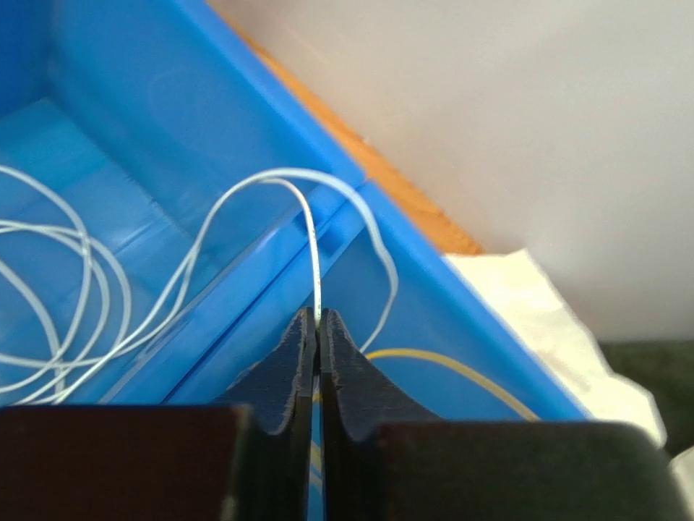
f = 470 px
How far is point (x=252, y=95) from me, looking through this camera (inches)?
The camera is 7.0 inches from point (x=252, y=95).
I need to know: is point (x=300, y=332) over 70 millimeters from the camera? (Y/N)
Y
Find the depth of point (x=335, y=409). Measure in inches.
Close to 2.9 inches.
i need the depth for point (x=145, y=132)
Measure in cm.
The depth is 22.0 centimeters.
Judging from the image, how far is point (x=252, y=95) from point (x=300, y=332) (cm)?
Approximately 10.3 centimeters.
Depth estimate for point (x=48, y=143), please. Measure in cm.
Estimated at 22.2 centimeters.
